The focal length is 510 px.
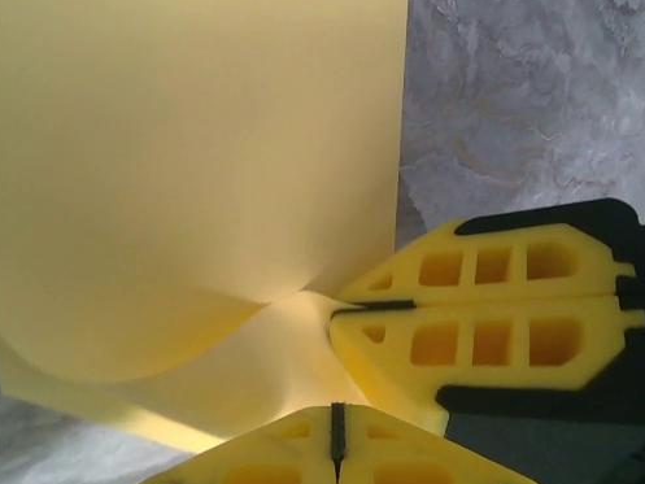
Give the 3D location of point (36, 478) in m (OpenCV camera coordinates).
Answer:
(-0.051, 0.042, 0.091)

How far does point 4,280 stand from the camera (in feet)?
0.262

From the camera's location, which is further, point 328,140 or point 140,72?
point 328,140

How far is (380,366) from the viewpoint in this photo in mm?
108

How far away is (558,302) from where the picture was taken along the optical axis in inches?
3.93

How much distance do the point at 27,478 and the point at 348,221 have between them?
0.085 metres

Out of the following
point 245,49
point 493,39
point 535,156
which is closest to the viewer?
point 245,49

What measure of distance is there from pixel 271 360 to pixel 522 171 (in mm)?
118

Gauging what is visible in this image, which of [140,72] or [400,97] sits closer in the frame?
[140,72]

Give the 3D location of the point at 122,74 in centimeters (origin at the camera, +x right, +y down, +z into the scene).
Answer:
(-3.3, -2.8, 8.4)

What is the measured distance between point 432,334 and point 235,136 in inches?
2.31

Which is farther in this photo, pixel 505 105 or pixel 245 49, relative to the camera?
pixel 505 105

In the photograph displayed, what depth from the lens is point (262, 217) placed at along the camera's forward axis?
11.0cm

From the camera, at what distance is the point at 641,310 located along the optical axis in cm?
9.2

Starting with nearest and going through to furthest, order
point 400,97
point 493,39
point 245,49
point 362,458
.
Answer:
1. point 362,458
2. point 245,49
3. point 400,97
4. point 493,39

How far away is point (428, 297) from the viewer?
0.114 metres

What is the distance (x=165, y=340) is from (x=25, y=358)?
2.5cm

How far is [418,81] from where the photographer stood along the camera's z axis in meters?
0.133

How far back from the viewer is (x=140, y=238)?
0.093 m

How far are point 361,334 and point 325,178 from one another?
0.121 ft

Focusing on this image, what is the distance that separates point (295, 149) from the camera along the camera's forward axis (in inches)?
4.40

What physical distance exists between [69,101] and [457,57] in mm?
103

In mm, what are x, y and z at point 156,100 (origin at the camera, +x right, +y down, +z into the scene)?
(-29, -25, 89)
